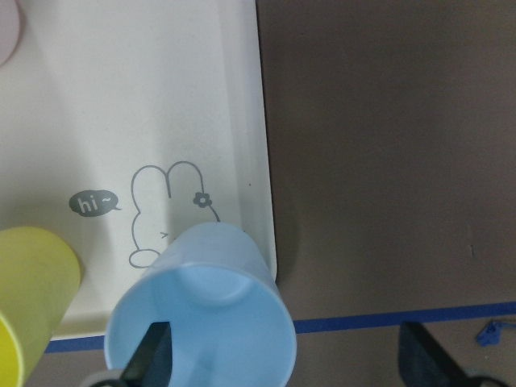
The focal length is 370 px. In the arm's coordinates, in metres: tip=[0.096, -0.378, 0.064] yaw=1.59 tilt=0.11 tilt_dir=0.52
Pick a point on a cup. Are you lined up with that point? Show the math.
Cup: at (40, 272)
Spot straight below the gripper: (289, 329)
Gap right in the image ≈ -0.116 m
Gap up in the image ≈ 0.018 m
Image right, in the arm's axes = (cos(yaw), sin(yaw)) = (cos(1.59), sin(1.59)) = (-0.019, 1.000)
Image up, in the arm's axes = (-sin(yaw), cos(yaw)) = (-1.000, -0.019)
Move = gap right * image right + gap up * image up = -0.116 * (-0.019, 1.000) + 0.018 * (-1.000, -0.019) = (-0.016, -0.116) m
Target = tip + move = (0.096, -0.378) + (-0.016, -0.116) = (0.080, -0.494) m
Distance to move = sqrt((-0.016)^2 + (-0.116)^2) = 0.117 m
Lined up (within 0.02 m)? 0.117 >= 0.02, so no
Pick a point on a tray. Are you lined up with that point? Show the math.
Tray: at (133, 141)
Spot straight below the gripper: (289, 329)
Gap right in the image ≈ -0.078 m
Gap up in the image ≈ 0.077 m
Image right, in the arm's axes = (cos(yaw), sin(yaw)) = (cos(1.59), sin(1.59)) = (-0.019, 1.000)
Image up, in the arm's axes = (-sin(yaw), cos(yaw)) = (-1.000, -0.019)
Move = gap right * image right + gap up * image up = -0.078 * (-0.019, 1.000) + 0.077 * (-1.000, -0.019) = (-0.076, -0.079) m
Target = tip + move = (0.096, -0.378) + (-0.076, -0.079) = (0.020, -0.457) m
Distance to move = sqrt((-0.076)^2 + (-0.079)^2) = 0.110 m
Lined up (within 0.02 m)? 0.110 >= 0.02, so no
